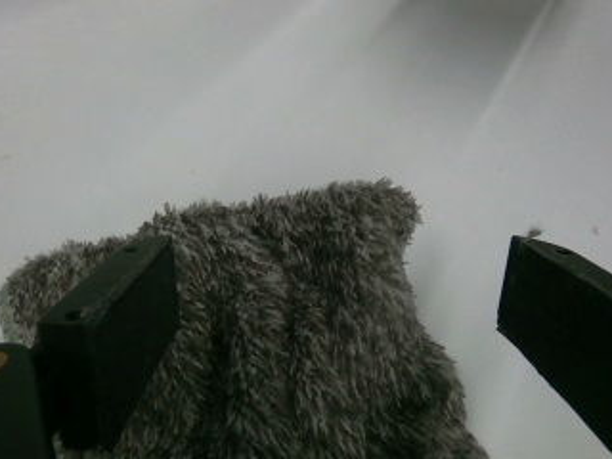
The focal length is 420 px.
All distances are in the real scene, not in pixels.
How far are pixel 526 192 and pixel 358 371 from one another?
0.126 metres

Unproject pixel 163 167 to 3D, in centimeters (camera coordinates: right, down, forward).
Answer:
(-6.2, -2.7, 17.9)

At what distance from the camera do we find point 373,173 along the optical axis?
0.184m

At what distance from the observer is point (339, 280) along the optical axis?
0.115 m

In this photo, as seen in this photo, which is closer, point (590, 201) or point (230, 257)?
point (230, 257)

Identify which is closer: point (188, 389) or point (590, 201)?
point (188, 389)

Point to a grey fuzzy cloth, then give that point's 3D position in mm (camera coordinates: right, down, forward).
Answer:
(299, 326), at (-2, 26, 112)

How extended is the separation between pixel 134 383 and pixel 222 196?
0.110 metres

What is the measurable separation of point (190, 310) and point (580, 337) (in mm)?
91

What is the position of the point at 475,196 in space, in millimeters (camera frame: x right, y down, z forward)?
(74, -15, 181)

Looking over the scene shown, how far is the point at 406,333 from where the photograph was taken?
112mm

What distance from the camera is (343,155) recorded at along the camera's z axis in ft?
0.615

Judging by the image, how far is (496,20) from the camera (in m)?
0.244

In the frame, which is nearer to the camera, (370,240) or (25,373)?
(25,373)

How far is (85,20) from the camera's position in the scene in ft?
0.736

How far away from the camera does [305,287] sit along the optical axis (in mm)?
120

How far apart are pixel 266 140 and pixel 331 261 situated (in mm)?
91

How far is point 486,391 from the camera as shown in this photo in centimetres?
14.1
